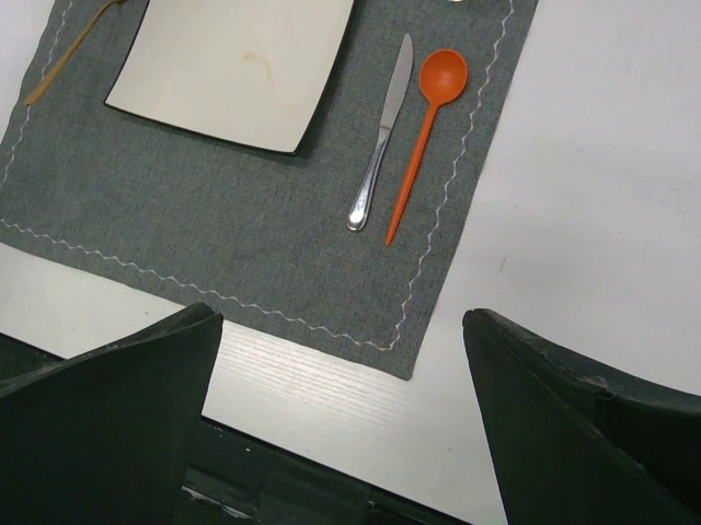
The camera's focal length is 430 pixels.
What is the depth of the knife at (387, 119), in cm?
39.3
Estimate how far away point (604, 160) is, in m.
0.35
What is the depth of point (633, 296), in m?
0.34
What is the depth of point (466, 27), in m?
0.38
